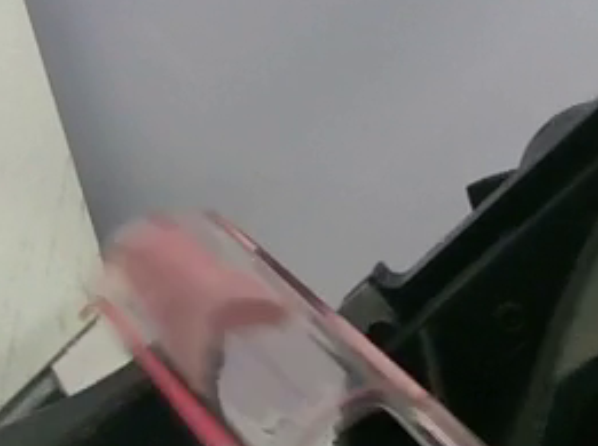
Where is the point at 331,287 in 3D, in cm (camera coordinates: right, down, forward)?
(3.1, 5.9, 83.4)

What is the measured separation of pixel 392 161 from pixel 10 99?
308 mm

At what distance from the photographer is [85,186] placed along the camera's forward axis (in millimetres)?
846

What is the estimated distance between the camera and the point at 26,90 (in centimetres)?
74.3

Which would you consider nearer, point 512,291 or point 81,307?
point 512,291

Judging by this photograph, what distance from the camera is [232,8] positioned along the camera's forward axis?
789mm

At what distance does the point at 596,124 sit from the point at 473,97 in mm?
620

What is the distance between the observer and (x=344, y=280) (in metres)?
0.831

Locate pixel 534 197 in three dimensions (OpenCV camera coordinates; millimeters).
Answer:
(48, -5, 177)

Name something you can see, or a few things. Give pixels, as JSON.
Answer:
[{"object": "pink marker", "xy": [223, 325]}]

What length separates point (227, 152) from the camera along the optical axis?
82.0cm

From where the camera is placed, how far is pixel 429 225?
2.645 ft

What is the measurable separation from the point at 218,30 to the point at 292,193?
15.4 cm

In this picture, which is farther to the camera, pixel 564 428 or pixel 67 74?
pixel 67 74

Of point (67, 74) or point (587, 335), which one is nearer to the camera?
point (587, 335)

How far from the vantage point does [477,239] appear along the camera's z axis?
7.20 inches

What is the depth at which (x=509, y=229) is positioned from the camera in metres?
0.180

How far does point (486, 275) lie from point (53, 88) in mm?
719
